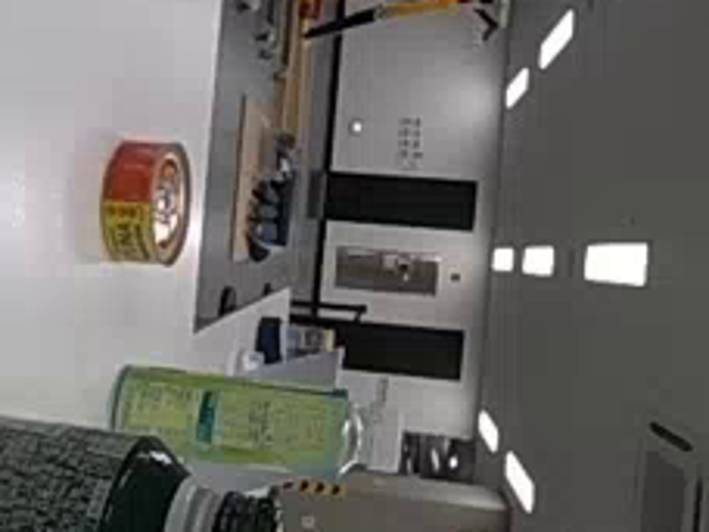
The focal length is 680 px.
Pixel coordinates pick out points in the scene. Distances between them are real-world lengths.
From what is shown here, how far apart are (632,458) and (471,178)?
6.731 metres

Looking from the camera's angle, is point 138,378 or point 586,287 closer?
point 138,378

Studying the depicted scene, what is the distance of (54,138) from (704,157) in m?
4.339

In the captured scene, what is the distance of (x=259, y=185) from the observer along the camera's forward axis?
511.5cm

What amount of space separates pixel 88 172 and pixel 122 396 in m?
0.145

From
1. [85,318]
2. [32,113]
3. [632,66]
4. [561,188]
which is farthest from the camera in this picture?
[561,188]

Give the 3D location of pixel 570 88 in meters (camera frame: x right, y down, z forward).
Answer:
(2.234, -1.858, 7.218)

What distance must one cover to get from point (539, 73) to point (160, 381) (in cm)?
929.9

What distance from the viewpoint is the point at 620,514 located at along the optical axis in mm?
4780

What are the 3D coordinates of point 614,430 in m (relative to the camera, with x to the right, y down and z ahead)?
(1.851, 1.185, 5.064)

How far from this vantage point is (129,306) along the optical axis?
0.448m

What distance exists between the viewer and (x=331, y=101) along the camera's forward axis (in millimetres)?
10870

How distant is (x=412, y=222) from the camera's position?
1102.6 cm

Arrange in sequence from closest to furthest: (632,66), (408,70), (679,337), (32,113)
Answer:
(32,113) < (679,337) < (632,66) < (408,70)

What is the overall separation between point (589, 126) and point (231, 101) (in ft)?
11.994

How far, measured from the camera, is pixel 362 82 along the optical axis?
10788 mm

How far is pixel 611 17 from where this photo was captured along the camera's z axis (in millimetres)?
6078

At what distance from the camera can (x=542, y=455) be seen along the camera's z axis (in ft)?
22.742

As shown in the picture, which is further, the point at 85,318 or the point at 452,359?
the point at 452,359

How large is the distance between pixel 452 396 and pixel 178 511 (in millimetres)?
11198

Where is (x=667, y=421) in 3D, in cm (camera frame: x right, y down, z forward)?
(183.6, 92.0, 419.4)

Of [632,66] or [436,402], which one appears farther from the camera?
[436,402]

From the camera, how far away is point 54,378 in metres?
0.349
